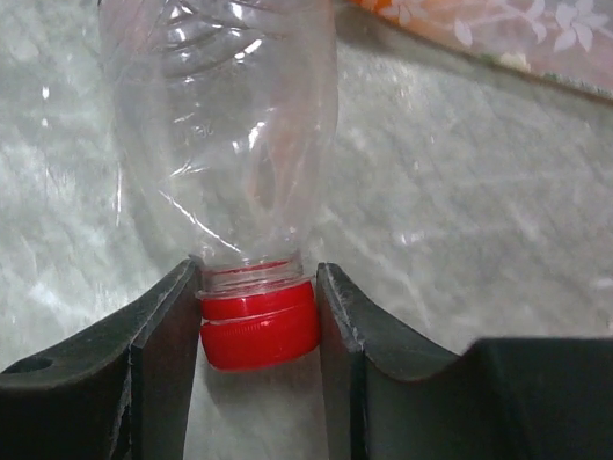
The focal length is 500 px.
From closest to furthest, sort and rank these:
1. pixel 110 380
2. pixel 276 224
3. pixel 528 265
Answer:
pixel 110 380 < pixel 276 224 < pixel 528 265

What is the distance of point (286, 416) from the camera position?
0.493 ft

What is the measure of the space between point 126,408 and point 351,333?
4.0cm

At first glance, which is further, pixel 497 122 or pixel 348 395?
pixel 497 122

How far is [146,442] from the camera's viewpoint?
3.25 inches

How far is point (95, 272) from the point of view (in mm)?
159

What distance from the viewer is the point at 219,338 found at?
0.421 feet

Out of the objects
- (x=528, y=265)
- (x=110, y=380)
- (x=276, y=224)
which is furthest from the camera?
(x=528, y=265)

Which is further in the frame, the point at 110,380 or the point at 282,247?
the point at 282,247

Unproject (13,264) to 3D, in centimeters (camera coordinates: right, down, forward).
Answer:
(-9.6, 1.1, 16.0)

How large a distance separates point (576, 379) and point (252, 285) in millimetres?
102

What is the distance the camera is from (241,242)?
130 millimetres

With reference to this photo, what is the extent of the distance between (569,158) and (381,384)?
0.129 metres

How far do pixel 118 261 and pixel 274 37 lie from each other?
0.085 meters

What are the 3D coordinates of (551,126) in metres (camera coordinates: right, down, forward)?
(0.077, -0.033, 0.162)

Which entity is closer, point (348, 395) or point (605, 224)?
point (348, 395)

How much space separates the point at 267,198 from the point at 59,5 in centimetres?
11.7

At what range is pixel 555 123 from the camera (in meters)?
0.162

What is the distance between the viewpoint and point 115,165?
164 mm

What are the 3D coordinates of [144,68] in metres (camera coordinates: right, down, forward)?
(-0.042, -0.041, 0.125)

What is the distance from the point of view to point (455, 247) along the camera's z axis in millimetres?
157

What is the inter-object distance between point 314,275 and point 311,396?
0.036 meters

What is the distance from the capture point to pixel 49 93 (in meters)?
0.169
